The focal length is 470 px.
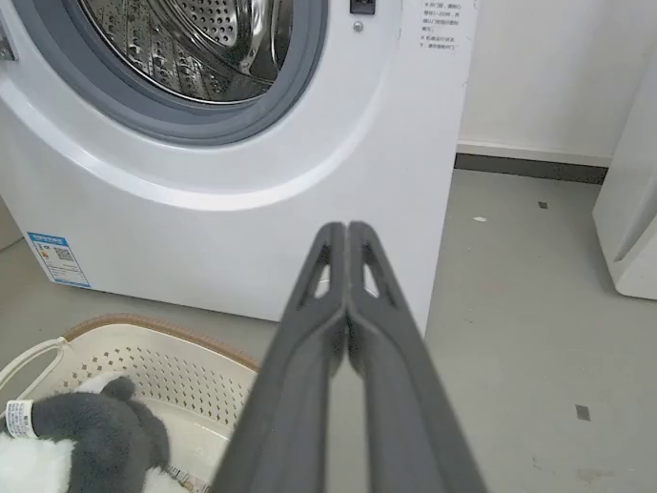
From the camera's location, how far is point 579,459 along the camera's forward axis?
1.919 ft

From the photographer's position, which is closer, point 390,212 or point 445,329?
point 390,212

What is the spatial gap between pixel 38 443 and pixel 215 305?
1.068 feet

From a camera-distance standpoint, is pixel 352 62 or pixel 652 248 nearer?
pixel 352 62

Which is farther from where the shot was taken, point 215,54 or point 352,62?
point 215,54

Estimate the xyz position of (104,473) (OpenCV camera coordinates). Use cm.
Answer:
(-19.7, 19.9, 42.6)

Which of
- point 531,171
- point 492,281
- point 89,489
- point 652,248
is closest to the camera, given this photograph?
point 89,489

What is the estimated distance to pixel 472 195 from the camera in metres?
0.982

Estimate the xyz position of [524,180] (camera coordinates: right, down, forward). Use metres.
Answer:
(0.433, -0.146, 1.015)

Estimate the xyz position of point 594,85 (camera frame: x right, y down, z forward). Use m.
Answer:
(0.503, -0.304, 0.847)

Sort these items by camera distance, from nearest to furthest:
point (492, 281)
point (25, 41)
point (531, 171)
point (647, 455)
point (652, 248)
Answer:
point (25, 41) < point (647, 455) < point (652, 248) < point (492, 281) < point (531, 171)

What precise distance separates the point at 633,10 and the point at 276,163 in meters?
0.693

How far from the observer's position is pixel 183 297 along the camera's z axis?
0.725m

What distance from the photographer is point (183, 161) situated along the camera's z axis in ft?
1.844

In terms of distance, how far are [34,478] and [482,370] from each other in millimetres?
542

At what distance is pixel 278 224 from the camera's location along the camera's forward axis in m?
0.571

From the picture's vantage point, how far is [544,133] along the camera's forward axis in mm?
934

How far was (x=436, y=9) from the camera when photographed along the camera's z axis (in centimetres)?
36.5

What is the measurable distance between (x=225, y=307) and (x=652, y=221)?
63.7 centimetres

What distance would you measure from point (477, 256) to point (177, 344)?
0.541 metres

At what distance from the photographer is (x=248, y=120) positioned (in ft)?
1.652

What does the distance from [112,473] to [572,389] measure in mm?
574

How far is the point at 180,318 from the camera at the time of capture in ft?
2.461
